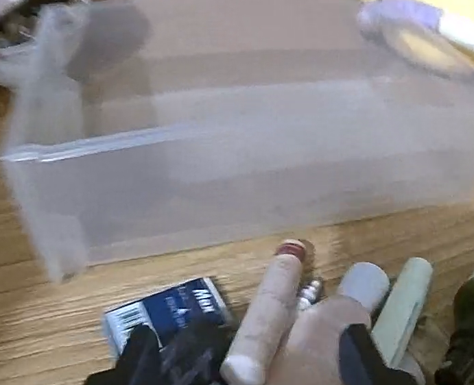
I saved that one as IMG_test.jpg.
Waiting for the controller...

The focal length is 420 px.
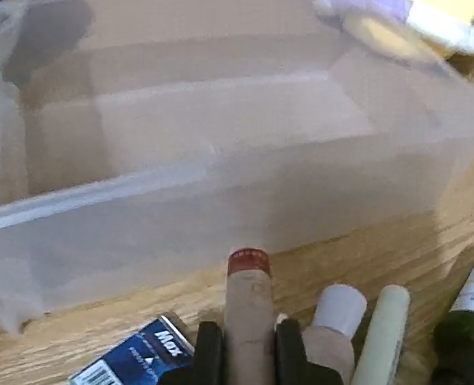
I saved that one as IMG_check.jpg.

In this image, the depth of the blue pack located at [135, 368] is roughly 5.9 in.
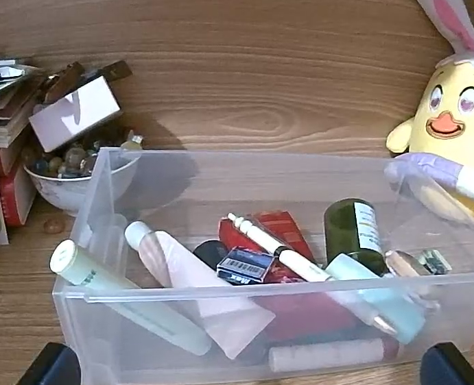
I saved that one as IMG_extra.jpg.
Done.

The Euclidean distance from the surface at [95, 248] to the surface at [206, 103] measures 9.2 in.
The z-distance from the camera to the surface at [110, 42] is 14.6 in.
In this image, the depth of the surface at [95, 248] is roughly 8.9 in.
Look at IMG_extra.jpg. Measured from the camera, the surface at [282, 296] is 7.3 in away.
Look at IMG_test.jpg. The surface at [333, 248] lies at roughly 8.3 in from the camera.
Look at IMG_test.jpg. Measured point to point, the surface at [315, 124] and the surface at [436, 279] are 4.3 in apart.
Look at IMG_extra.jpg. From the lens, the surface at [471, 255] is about 10.1 in away.
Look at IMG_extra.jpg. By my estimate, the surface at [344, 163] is 13.3 in from the camera.
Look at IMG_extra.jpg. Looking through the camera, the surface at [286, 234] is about 12.0 in away.
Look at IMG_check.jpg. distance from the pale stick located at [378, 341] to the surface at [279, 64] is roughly 8.9 in
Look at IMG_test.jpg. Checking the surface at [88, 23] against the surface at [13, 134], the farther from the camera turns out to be the surface at [88, 23].
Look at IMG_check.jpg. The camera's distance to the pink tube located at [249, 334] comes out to 4.3 in.
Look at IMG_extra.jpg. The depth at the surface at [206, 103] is 16.5 in.
